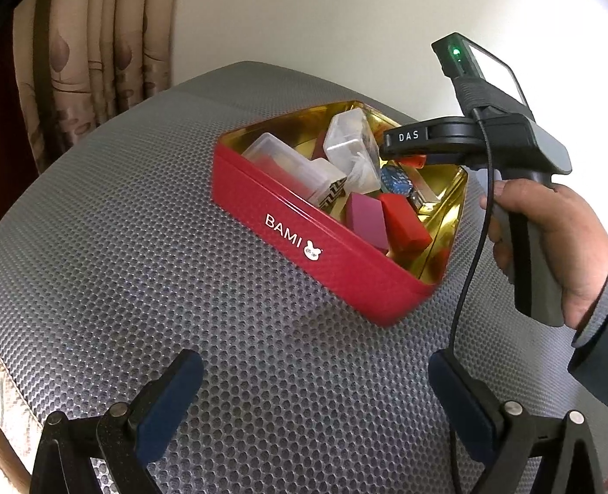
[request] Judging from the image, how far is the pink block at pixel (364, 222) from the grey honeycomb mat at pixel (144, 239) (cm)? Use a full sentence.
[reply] The actual distance between the pink block at pixel (364, 222) and the grey honeycomb mat at pixel (144, 239) is close to 19cm.
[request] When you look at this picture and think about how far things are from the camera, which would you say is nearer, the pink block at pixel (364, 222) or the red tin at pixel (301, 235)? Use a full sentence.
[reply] Between the red tin at pixel (301, 235) and the pink block at pixel (364, 222), the nearer to the camera turns out to be the red tin.
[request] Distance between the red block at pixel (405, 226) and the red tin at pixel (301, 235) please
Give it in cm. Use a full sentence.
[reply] Taking depth into account, the red block at pixel (405, 226) and the red tin at pixel (301, 235) are 11cm apart.
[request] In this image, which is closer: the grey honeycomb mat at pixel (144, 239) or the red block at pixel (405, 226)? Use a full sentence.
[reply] Between the grey honeycomb mat at pixel (144, 239) and the red block at pixel (405, 226), the one more in the foreground is the grey honeycomb mat.
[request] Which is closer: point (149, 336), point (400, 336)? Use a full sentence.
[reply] Checking point (149, 336) against point (400, 336), the one with less depth is point (149, 336).
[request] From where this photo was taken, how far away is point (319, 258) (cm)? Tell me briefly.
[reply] Point (319, 258) is at a depth of 19cm.
